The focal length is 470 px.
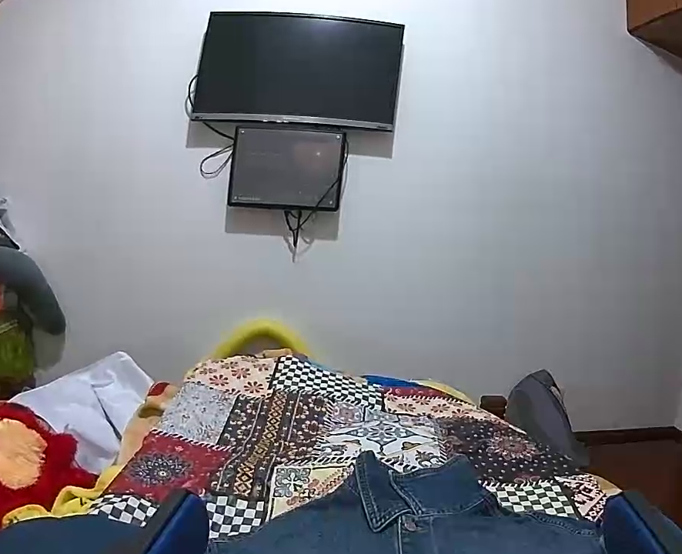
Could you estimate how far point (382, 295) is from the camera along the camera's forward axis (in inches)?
72.17

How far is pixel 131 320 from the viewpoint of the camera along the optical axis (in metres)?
1.75

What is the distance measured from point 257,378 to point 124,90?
4.491 feet

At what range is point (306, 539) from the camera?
19.65 inches

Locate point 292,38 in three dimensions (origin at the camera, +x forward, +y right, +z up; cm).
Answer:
(162.0, -20.6, 90.7)

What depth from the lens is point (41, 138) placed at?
1624 mm

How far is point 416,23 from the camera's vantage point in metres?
1.71

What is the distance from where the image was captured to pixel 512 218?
1837 millimetres

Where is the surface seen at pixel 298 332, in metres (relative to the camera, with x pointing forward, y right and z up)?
(1.820, -0.166, -0.209)

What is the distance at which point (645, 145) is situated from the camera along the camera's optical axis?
185.3 cm

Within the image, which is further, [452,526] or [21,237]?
[21,237]

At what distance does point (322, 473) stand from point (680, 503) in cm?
175.2

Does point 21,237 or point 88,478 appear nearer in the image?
point 88,478

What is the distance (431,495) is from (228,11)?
1770 millimetres

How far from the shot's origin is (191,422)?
32.09 inches

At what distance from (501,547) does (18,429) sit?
778 millimetres

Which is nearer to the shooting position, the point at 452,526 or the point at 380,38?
the point at 452,526

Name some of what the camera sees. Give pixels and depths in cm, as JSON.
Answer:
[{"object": "patchwork quilt", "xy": [281, 410], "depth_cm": 88.1}, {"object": "bed", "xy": [326, 418], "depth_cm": 88.5}, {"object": "wall-mounted television", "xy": [297, 71], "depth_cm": 163.8}]
